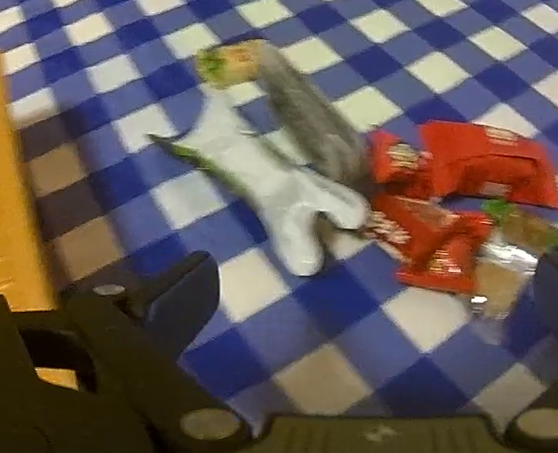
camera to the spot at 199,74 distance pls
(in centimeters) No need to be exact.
32
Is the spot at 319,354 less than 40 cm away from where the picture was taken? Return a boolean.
true
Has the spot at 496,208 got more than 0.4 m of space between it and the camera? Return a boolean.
false
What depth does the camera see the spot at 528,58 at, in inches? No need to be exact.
13
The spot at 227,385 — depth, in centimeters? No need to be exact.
23
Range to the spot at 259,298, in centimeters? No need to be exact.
25
